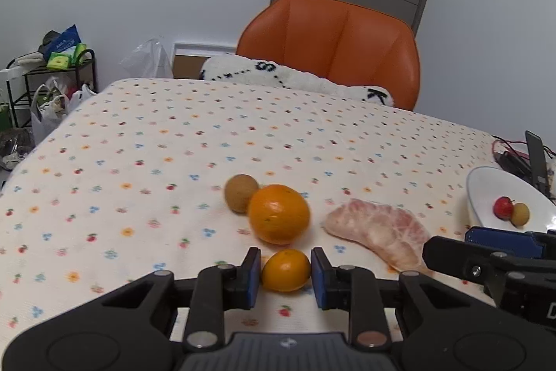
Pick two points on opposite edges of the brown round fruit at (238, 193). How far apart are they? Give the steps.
Real size ≈ 2.6 cm
Opposite edges: (230, 208), (248, 175)
Size in pixels = √((248 - 230)² + (208 - 175)²) = 38 px
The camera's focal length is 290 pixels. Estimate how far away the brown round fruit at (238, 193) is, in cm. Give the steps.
Depth = focal length × real size / size in pixels = 290 × 2.6 / 38 = 19.8 cm
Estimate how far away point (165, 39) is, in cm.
136.2
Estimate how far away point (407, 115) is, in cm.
44.8
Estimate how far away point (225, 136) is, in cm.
28.0
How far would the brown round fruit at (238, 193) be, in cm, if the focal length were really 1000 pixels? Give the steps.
Depth = focal length × real size / size in pixels = 1000 × 2.6 / 38 = 68.4 cm
